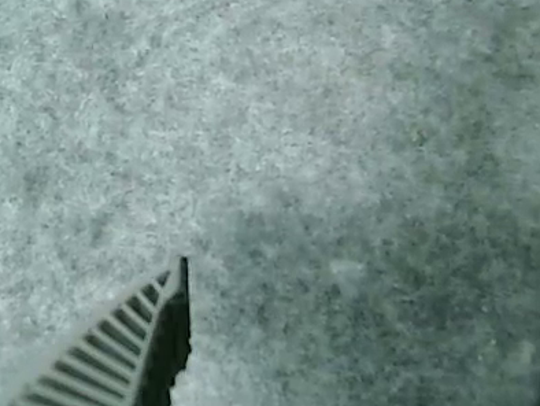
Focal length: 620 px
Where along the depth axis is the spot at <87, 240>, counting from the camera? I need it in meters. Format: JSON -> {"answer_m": 0.161}
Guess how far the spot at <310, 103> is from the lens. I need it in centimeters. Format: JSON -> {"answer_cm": 16.3}
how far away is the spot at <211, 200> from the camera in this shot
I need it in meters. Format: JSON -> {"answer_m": 0.161}
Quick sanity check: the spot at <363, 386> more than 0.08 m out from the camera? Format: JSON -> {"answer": true}
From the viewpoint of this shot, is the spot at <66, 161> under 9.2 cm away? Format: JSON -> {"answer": false}
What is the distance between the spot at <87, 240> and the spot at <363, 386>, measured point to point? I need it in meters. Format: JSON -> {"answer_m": 0.079}
